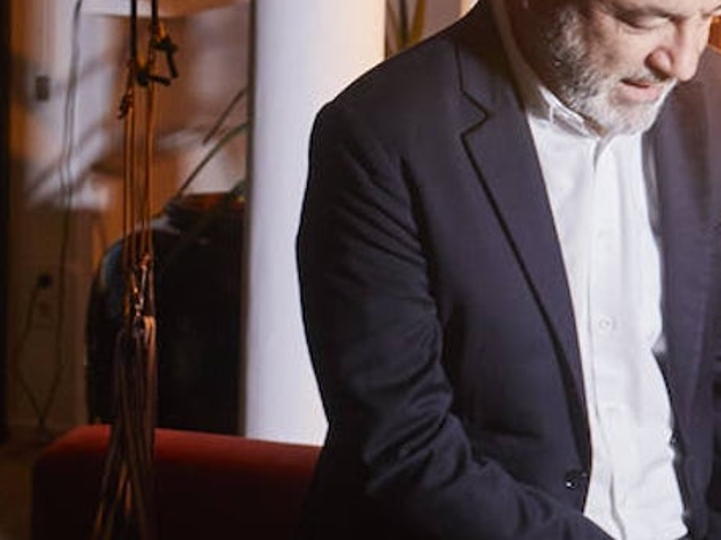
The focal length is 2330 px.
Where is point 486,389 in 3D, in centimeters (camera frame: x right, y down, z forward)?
(13, 13, 247)

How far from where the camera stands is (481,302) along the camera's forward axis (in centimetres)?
244

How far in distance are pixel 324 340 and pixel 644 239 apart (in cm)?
38

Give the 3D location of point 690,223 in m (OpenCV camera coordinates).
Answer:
(0.35, -0.05, 2.57)

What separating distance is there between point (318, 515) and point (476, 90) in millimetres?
497

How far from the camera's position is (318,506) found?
2.57 metres

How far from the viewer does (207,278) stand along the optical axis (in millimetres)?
4897

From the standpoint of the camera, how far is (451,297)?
245cm

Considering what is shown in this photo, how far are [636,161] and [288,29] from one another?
45.3 inches

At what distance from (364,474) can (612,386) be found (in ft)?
0.96

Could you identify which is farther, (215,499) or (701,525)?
(215,499)

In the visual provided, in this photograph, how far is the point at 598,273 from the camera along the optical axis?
253cm

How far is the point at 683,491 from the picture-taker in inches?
103

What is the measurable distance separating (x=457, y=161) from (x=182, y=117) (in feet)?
13.3

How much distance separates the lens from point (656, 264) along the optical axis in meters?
2.58

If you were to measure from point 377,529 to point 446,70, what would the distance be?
49 centimetres

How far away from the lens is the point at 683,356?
256cm

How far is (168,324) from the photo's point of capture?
192 inches

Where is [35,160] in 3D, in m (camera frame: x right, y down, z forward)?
(-0.83, -0.28, 5.95)

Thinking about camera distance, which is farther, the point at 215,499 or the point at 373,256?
the point at 215,499
